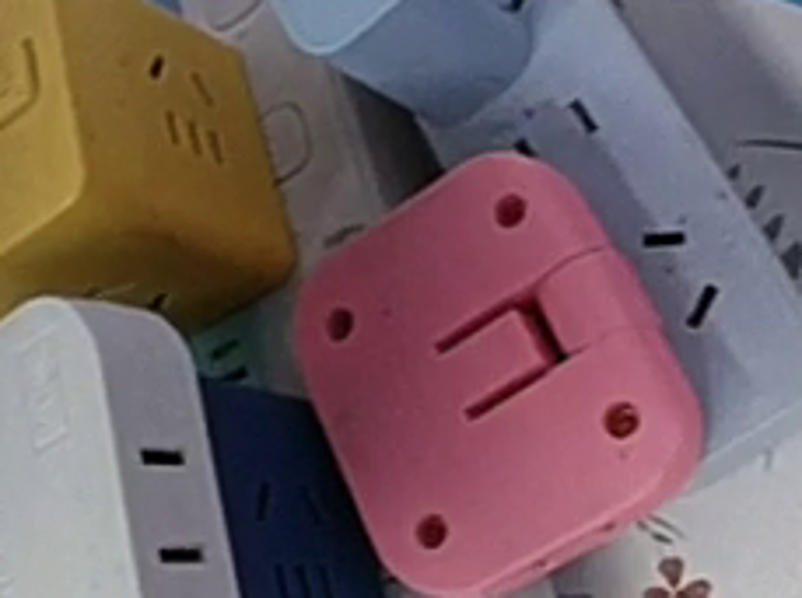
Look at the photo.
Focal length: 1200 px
I'm about to grab the pink plug at pixel [513, 414]. How wide is it?
1. 3.4 cm
2. 16.8 cm
3. 5.7 cm
4. 9.8 cm
Answer:
3
How far apart are the pink plug at pixel [513, 414] and the yellow cube at pixel [61, 141] in real space, point to point?
1. 6.0 cm
2. 8.6 cm
Answer:
2
Depth to the pink plug at pixel [513, 414], please.
1. 18.6 cm
2. 8.8 cm
Answer:
1
